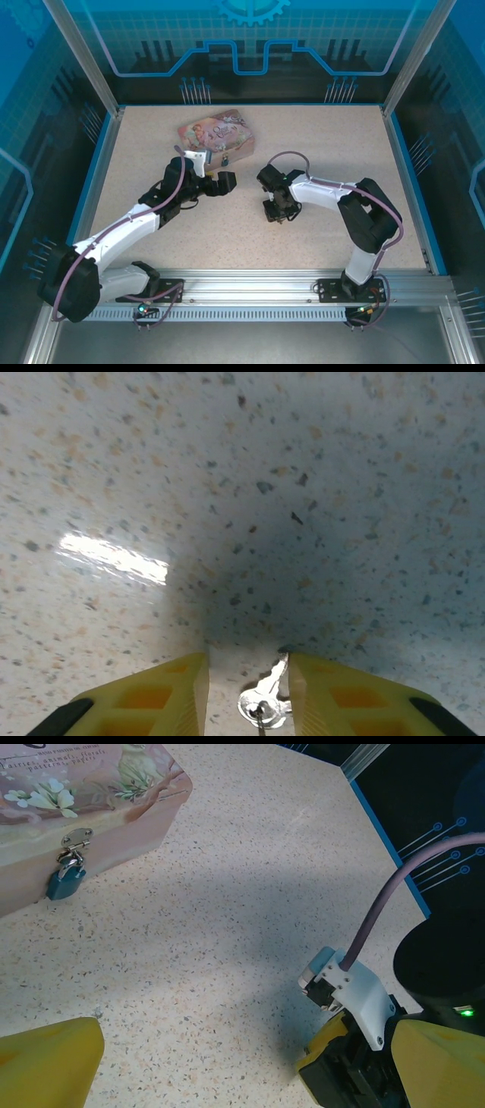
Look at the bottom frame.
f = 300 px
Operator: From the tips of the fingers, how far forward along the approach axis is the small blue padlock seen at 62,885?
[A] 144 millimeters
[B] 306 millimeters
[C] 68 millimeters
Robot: [A]
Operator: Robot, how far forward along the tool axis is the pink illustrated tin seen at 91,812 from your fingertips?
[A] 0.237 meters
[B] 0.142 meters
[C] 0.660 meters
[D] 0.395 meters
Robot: [B]
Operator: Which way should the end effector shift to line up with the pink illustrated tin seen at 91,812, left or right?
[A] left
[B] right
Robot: [A]
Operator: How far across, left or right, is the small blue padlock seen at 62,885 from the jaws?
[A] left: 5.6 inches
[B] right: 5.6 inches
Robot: [A]
